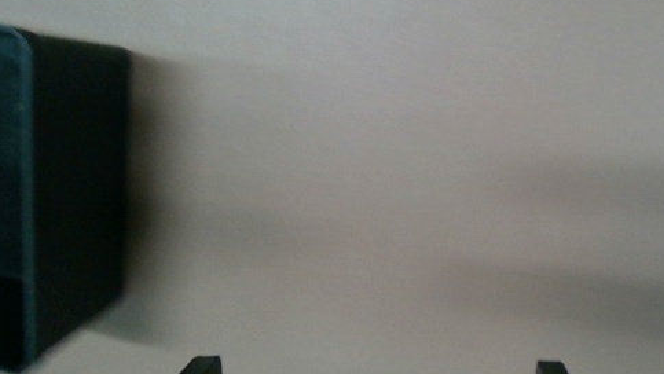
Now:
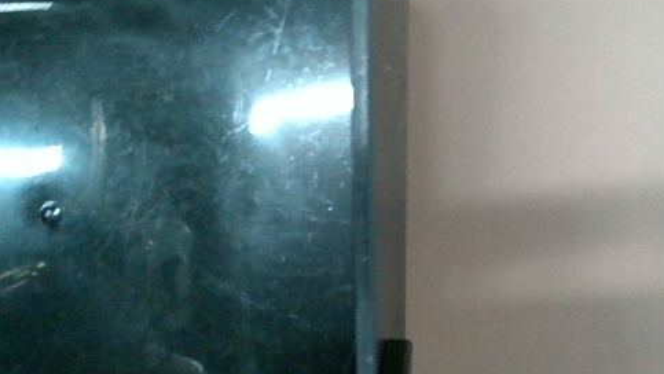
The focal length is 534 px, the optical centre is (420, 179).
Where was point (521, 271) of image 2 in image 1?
[351, 152]
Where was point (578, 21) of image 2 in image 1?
out of view
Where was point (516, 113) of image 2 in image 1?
[365, 42]
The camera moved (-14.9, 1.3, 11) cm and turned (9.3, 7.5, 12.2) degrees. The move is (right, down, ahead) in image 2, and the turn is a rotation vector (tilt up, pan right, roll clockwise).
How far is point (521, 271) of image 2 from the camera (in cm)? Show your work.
Same point in image 1: (351, 152)
Lens distortion: small
Corrected for the turn = (351, 152) rotated by (-9.3, -7.5, -12.2) degrees = (283, 262)
Disparity in x = 283 - 521 = -238 px
Pixels from centre = 283 - 420 = -137 px
Depth = (focal length × move right - pixels from centre × move ahead) / disparity = (534 × (-14.9) - (-137) × 11) / (-238) = (-7956.6 - (-1507)) / (-238) = -6449.6 / (-238) = 27.1 cm
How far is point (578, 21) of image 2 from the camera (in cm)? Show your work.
Same point in image 1: out of view, so can't triangulate
Estimated depth ≈ 26.3 cm
